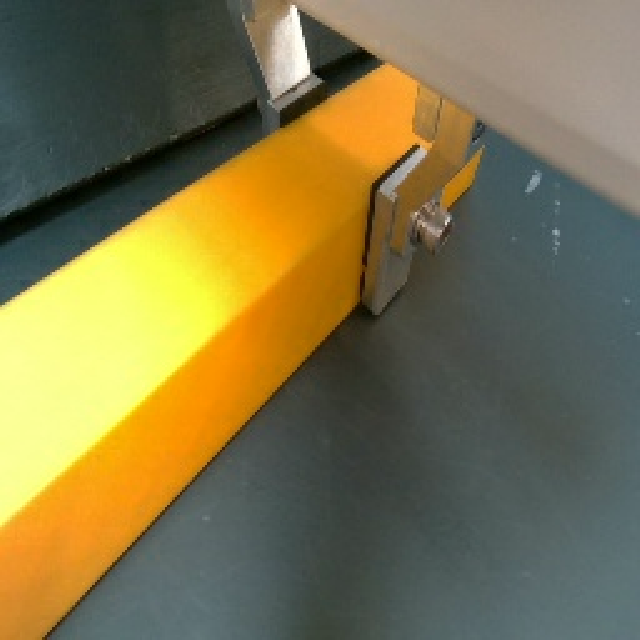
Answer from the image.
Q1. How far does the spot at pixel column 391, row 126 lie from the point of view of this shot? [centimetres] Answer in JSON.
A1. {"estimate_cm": 13.0}

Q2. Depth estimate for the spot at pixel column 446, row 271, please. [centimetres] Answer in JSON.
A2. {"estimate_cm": 15.2}

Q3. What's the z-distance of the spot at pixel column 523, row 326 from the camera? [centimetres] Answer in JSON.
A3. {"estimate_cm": 13.9}

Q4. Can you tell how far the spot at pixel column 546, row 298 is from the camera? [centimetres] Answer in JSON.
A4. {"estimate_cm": 14.6}

